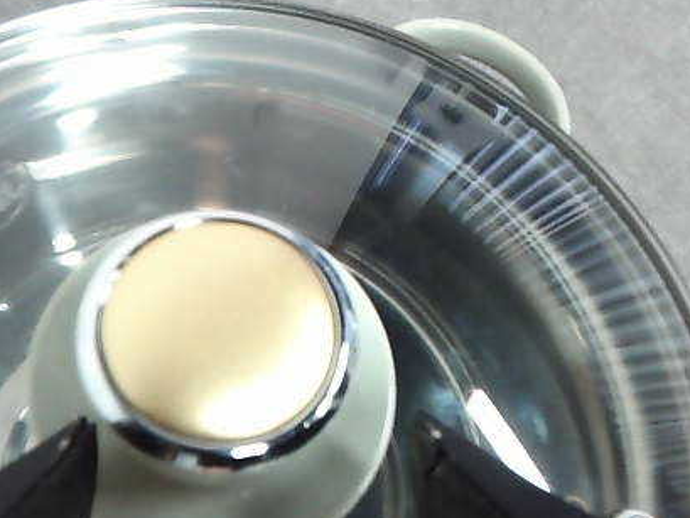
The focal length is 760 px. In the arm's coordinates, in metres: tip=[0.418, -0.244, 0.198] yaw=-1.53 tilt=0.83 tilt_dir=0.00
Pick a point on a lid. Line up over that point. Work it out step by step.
Lid: at (510, 269)
Going straight down, the gripper lands at: (251, 440)
Offset right in the picture ≈ 0.077 m
Offset up in the picture ≈ 0.068 m
Picture right, in the arm's axes = (cos(yaw), sin(yaw)) = (cos(-1.53), sin(-1.53)) = (0.041, -0.999)
Picture up, in the arm's axes = (-sin(yaw), cos(yaw)) = (0.999, 0.041)
Move = offset right · picture right + offset up · picture up = 0.077 · (0.041, -0.999) + 0.068 · (0.999, 0.041) = (0.071, -0.074) m
New position = tip + move = (0.418, -0.244) + (0.071, -0.074) = (0.489, -0.318) m
Length of the move = √(0.071² + (-0.074)²) = 0.103 m
Lined up already (within 0.02 m)? 0.103 ≥ 0.02, so no
